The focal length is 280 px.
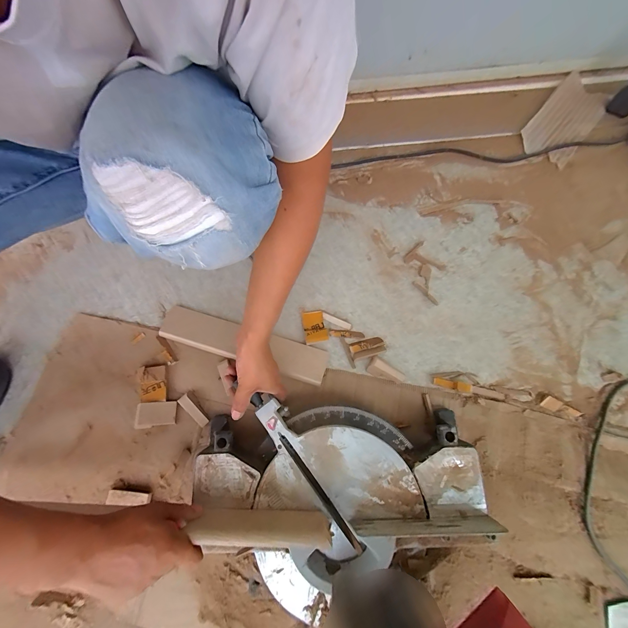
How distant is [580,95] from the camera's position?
72.7cm

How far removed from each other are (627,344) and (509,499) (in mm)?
392

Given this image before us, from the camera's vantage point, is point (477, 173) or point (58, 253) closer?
point (58, 253)

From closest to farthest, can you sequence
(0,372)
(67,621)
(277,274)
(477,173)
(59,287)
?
(277,274)
(67,621)
(0,372)
(59,287)
(477,173)

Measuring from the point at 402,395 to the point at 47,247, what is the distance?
0.83 metres

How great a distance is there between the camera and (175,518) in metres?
0.36

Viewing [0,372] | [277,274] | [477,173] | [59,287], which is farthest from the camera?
[477,173]

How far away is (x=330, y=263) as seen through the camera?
62.0 cm

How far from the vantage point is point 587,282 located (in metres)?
0.59

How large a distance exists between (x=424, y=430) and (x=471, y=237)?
43.9 centimetres

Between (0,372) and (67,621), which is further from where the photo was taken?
(0,372)

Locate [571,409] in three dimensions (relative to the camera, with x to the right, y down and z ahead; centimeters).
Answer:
(47.7, 17.7, 50.9)

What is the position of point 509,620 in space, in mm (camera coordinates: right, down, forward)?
(218, 343, 307)

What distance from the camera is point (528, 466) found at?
1.610 ft

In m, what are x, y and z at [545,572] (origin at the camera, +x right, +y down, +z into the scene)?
(0.372, 0.414, 0.442)

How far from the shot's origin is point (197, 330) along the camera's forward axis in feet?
1.86

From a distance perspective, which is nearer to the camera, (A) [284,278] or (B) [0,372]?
(A) [284,278]

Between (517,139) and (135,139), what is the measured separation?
35.04 inches

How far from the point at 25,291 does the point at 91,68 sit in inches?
24.31

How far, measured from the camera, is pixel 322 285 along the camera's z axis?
60.3cm

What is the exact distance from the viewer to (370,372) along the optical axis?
1.797 ft

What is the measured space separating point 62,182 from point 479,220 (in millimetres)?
759

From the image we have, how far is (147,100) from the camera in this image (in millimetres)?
179
